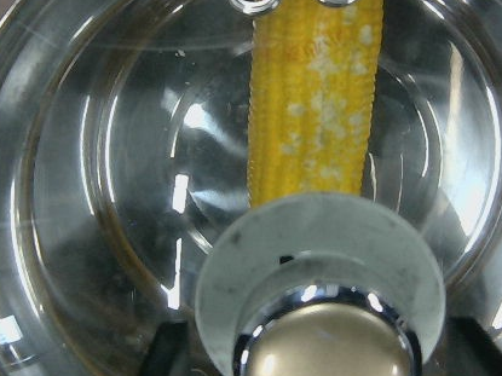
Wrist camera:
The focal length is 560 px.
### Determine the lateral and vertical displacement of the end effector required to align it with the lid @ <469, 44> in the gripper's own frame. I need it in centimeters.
right by 7.1, then up by 9.1

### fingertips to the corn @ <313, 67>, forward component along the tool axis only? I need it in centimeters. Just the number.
6.1

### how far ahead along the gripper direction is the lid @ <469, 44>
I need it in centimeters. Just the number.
9.0

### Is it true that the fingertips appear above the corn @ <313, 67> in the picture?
no

